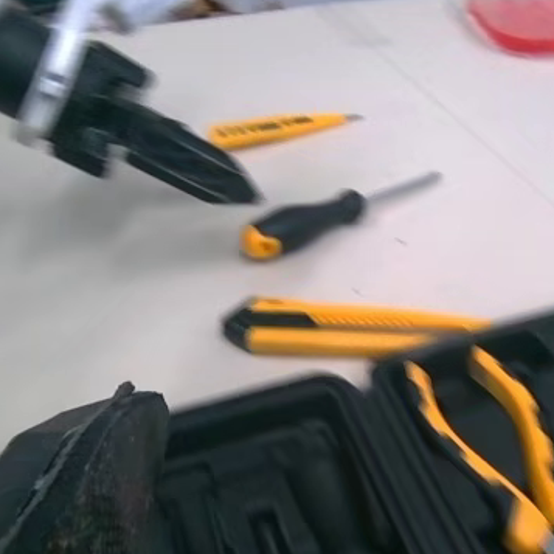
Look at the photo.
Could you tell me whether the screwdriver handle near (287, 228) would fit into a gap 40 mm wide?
yes

